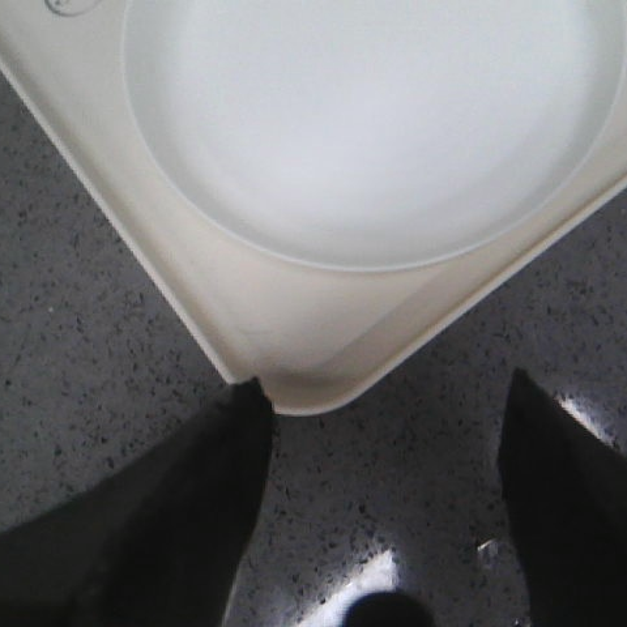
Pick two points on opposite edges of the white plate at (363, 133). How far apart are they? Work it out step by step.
Real size ≈ 16.8 cm
Edges: (143, 135), (597, 135)
Size in pixels = 597 - 143 = 454 px
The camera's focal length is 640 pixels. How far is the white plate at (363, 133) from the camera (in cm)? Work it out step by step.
Distance = focal length * real size / size in pixels = 640 * 16.8 / 454 = 23.7 cm
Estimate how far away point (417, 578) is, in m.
0.214
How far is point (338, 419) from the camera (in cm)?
22.8
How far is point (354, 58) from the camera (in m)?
0.256
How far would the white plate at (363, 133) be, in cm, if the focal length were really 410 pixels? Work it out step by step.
Distance = focal length * real size / size in pixels = 410 * 16.8 / 454 = 15.2 cm
